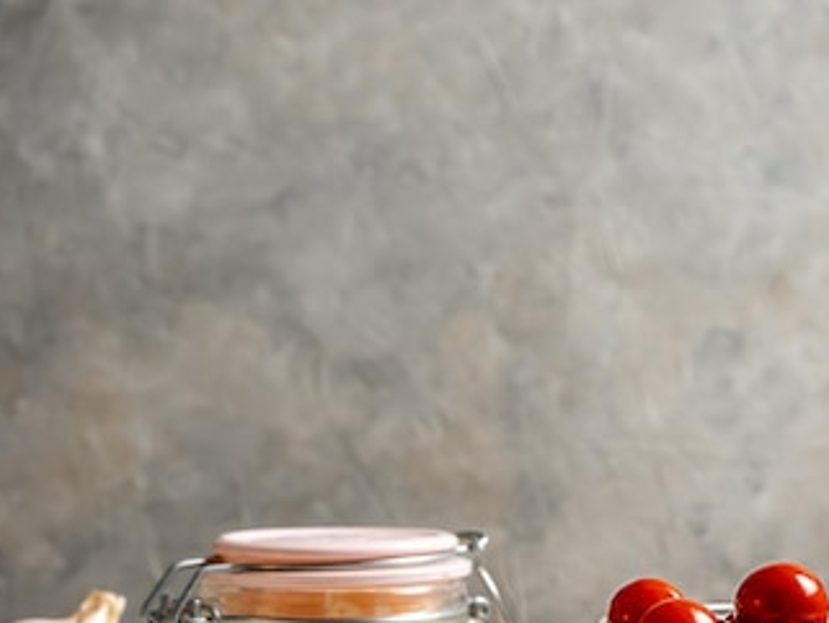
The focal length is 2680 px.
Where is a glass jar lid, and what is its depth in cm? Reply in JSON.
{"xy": [342, 557], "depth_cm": 81.9}
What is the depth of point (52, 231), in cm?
110.3
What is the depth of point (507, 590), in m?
1.134
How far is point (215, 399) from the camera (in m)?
1.111
